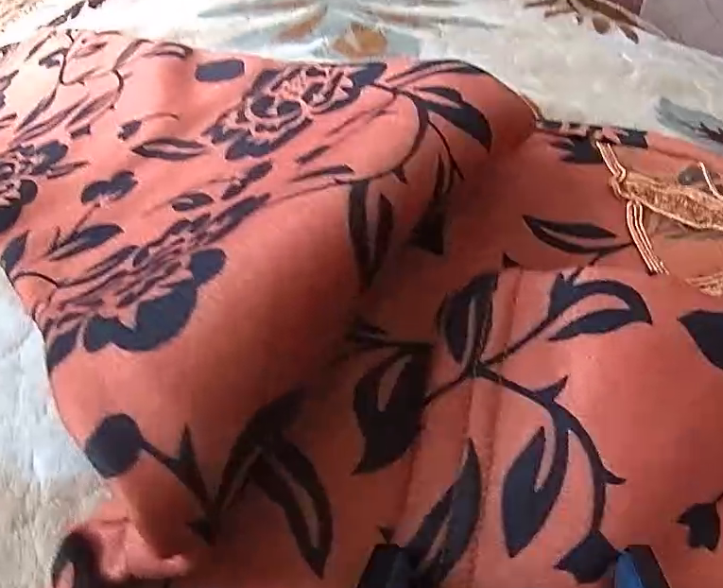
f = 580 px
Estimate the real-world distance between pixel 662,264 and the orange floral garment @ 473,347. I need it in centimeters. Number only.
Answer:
7.9
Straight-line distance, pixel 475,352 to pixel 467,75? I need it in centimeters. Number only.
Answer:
9.4
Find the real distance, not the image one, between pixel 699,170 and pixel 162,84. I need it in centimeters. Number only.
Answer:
23.6
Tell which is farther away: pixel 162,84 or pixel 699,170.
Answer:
pixel 162,84
